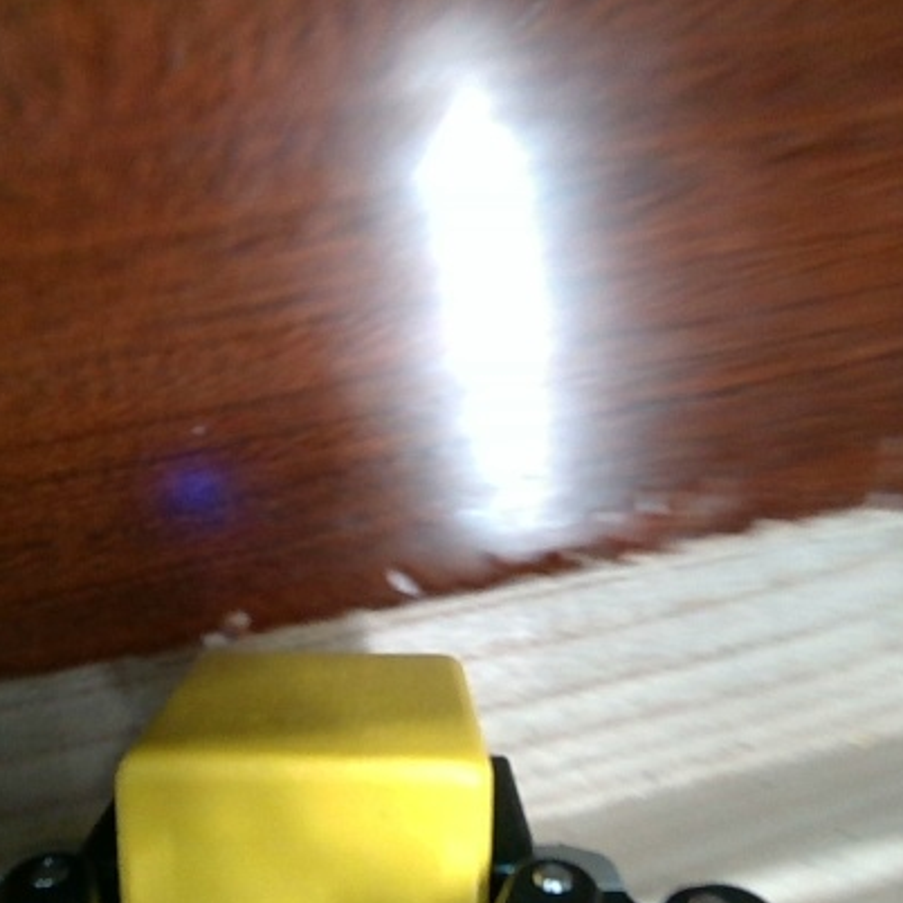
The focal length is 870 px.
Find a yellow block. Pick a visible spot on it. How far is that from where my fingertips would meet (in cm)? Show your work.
Where the fingertips would meet: at (330, 802), depth ≈ 16.4 cm
Yellow block: at (304, 796), depth ≈ 11.5 cm
Forward = object depth − fingertip depth = 11.5 − 16.4 = -4.9 cm
Right of the fingertips ≈ 0.0 cm
Down from the fingertips ≈ -1.9 cm
Straight-line distance = √(forward² + right² + down²) = √((-4.9)² + 0.0² + (-1.9)²) = 5.3 cm
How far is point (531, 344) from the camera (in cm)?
11.0
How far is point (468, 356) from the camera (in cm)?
10.9
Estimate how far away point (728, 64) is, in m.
0.112
